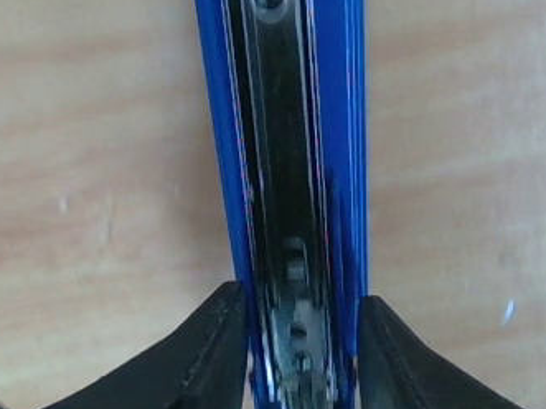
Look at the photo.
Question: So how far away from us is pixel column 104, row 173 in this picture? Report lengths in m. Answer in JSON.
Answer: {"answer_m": 0.158}

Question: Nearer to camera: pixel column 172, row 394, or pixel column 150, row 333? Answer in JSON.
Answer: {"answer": "pixel column 172, row 394"}

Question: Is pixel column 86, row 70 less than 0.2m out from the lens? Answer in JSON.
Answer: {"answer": true}

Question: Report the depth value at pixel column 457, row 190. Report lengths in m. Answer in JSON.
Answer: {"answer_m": 0.153}

